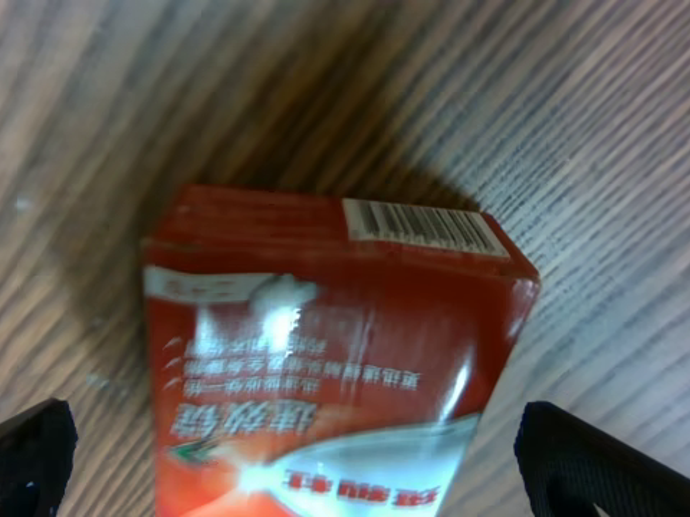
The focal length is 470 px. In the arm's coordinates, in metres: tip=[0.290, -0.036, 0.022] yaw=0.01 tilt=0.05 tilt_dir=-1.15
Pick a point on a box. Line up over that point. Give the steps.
Box: at (339, 306)
Going straight down, the gripper lands at: (288, 425)
Error right in the image ~ 0.008 m
Error up in the image ~ 0.029 m
Image right, in the arm's axes = (cos(yaw), sin(yaw)) = (cos(0.01), sin(0.01)) = (1.000, 0.010)
Image up, in the arm's axes = (-sin(yaw), cos(yaw)) = (-0.010, 1.000)
Move = error right * image right + error up * image up = 0.008 * (1.000, 0.010) + 0.029 * (-0.010, 1.000) = (0.008, 0.029) m
Target = tip + move = (0.290, -0.036) + (0.008, 0.029) = (0.298, -0.007) m
Distance to move = sqrt(0.008**2 + 0.029**2) = 0.030 m
Lined up before moving (within 0.02 m)? 0.030 >= 0.02, so no
